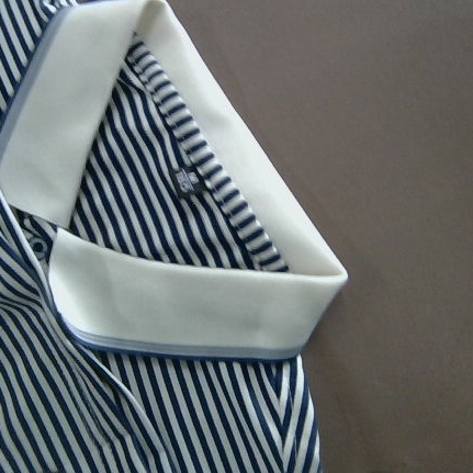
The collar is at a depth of 228 mm.
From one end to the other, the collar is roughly 169 mm.
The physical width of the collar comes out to 110 mm.
